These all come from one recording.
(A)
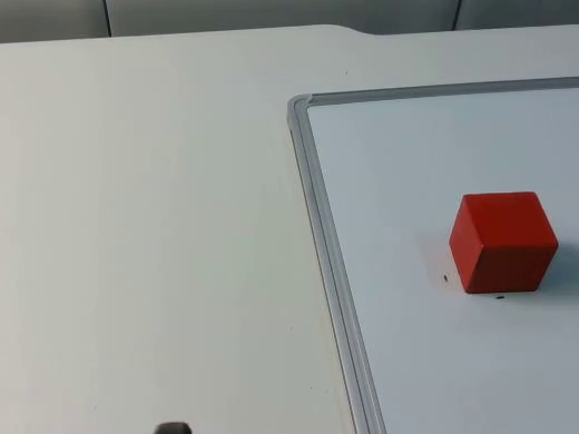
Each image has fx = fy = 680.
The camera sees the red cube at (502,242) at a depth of 17.3 inches.
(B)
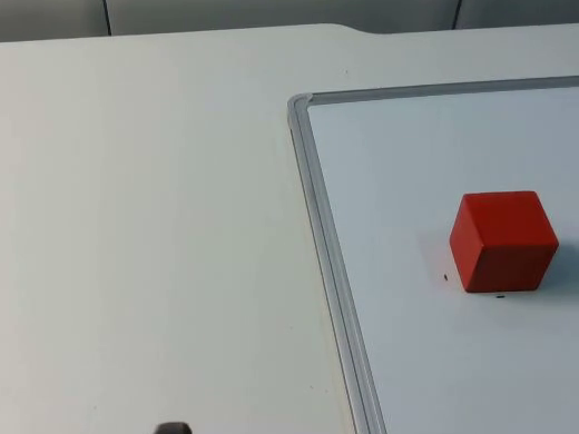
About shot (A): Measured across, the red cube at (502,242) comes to 2.9 inches.
